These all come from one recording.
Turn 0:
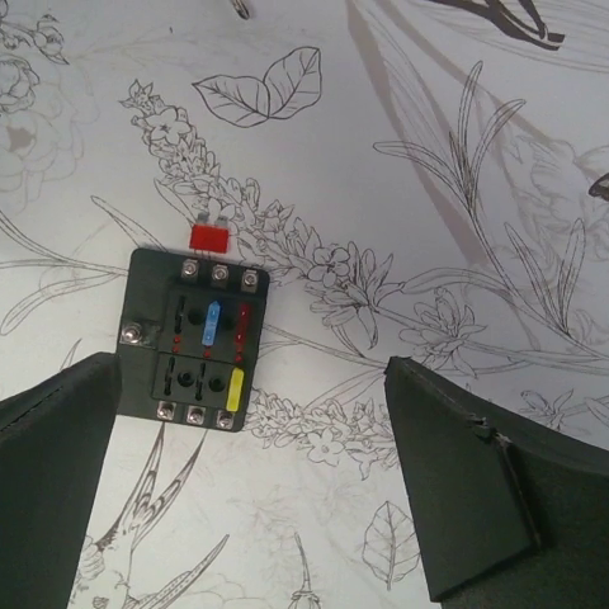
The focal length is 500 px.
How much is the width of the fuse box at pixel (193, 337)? 7.1 cm
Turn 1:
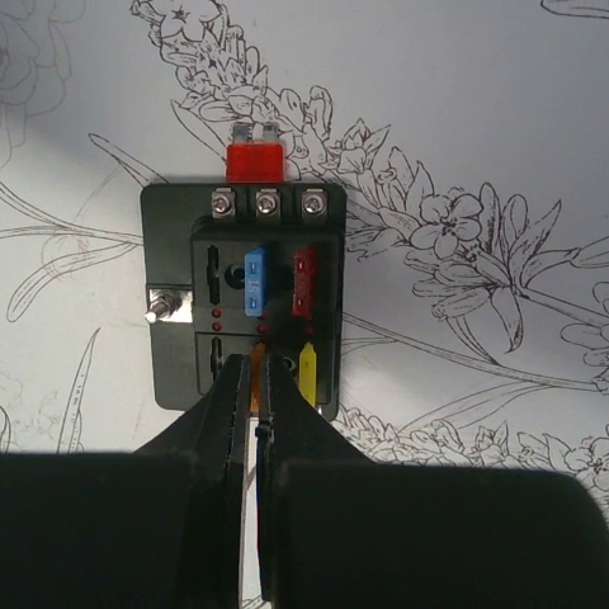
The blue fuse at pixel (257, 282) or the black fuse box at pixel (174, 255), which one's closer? The blue fuse
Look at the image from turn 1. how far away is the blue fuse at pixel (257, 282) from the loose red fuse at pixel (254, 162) 4.4 cm
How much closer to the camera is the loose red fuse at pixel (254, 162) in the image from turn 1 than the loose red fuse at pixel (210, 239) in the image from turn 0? 8.8 cm
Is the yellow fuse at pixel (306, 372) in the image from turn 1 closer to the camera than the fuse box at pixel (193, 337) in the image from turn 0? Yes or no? Yes
